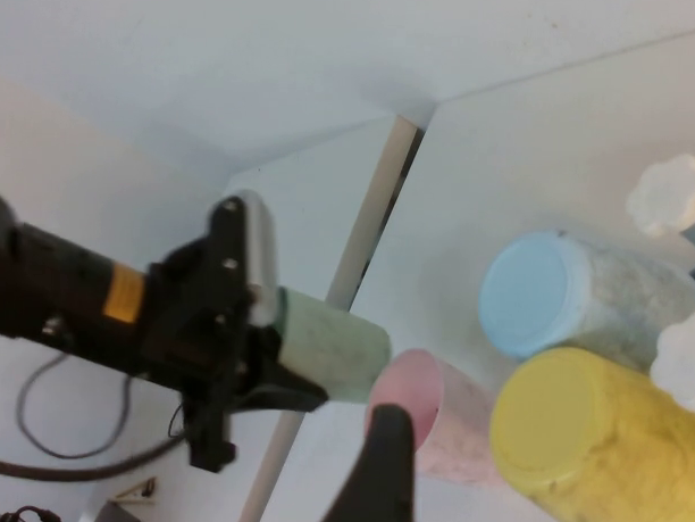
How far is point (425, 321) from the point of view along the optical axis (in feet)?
1.994

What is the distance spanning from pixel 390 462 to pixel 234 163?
117.4 cm

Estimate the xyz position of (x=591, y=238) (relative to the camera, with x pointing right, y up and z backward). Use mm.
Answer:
(171, 16, -486)

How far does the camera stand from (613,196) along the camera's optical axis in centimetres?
48.5

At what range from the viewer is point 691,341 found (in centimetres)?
22.6

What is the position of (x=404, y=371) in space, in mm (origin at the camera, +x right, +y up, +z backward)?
(37, -71, -440)

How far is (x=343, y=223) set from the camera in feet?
2.783

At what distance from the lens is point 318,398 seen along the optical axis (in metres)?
0.442

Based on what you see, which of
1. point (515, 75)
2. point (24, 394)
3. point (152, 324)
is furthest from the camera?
point (24, 394)

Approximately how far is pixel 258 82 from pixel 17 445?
76.8 centimetres

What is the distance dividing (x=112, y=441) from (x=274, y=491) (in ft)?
2.176

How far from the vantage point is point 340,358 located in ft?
1.474

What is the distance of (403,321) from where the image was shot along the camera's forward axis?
63.7 cm

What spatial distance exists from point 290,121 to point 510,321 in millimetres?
739

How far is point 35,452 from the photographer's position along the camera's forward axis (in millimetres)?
1210

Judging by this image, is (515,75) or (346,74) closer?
(515,75)

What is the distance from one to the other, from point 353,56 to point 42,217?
73.3 centimetres

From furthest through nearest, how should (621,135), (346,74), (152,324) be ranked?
1. (346,74)
2. (621,135)
3. (152,324)

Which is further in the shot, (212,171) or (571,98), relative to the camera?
(212,171)

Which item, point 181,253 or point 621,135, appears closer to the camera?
point 181,253

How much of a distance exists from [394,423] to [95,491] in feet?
4.226

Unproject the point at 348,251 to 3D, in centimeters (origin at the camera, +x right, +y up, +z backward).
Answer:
(0.1, 1.1, -81.9)

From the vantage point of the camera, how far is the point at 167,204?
4.392 ft
